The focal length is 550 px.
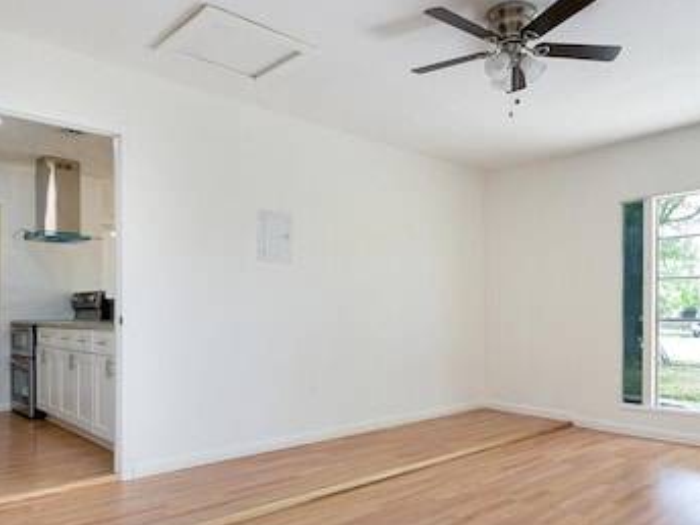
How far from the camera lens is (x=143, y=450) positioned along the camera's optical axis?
3920 millimetres

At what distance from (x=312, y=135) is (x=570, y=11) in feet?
9.33

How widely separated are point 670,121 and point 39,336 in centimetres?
627

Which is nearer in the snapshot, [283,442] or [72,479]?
[72,479]

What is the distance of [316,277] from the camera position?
496 cm

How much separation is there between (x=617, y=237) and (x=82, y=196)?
579 cm

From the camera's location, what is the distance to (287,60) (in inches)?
146

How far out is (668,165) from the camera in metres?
4.79

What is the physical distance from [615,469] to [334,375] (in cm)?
247

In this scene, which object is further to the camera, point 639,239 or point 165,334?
point 639,239

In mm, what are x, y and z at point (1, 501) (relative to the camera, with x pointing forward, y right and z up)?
(3402, -1992, -1399)

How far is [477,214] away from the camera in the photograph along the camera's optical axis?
20.9 ft

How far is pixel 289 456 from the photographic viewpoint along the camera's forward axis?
170 inches

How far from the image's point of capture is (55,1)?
3.20 meters

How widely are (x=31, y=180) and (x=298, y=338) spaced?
409 cm

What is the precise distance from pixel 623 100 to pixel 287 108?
2.62 meters

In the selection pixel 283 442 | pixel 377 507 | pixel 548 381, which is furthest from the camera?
pixel 548 381

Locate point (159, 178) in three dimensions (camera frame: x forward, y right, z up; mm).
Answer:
(4151, -1305, 577)

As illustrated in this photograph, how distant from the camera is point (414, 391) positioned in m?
5.62

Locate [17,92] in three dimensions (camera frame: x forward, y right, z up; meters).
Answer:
(3.64, -1.94, 0.99)

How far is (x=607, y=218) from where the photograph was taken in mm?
5190

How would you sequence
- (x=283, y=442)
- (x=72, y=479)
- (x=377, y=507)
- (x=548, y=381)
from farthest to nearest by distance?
(x=548, y=381) > (x=283, y=442) > (x=72, y=479) > (x=377, y=507)
